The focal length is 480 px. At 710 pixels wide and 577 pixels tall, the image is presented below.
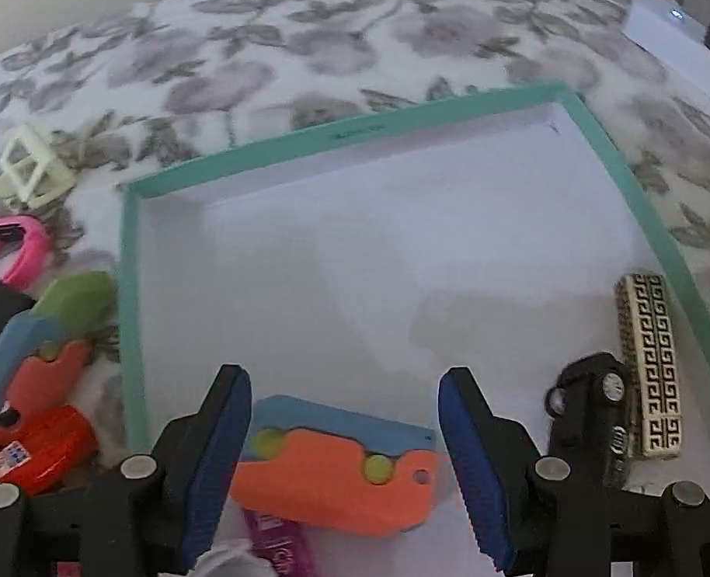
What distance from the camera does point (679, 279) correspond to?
17.4 cm

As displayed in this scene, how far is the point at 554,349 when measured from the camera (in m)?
0.188

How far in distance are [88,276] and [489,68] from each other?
256 millimetres

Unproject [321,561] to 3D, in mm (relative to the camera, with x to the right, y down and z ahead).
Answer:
(-12, 103, 158)

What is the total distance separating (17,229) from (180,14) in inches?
8.61

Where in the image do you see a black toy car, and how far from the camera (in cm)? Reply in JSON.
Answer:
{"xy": [593, 407], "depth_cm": 15.0}

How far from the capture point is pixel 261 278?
0.211m

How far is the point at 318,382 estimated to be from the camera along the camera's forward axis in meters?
0.189

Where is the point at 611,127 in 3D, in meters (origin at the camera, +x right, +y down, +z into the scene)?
(0.153, -0.092, 0.242)

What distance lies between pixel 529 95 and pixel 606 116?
66 mm

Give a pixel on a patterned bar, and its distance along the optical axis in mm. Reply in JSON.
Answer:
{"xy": [651, 364], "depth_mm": 165}

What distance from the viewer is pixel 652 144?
0.236 m

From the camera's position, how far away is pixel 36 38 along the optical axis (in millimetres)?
340

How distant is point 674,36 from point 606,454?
11.66 inches

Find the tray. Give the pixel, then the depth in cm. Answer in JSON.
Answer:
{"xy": [659, 238], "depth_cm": 18.2}

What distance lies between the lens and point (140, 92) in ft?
0.914

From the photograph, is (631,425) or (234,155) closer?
(631,425)

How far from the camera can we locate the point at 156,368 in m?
0.187

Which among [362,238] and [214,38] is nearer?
[362,238]

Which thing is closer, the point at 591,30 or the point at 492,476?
the point at 492,476
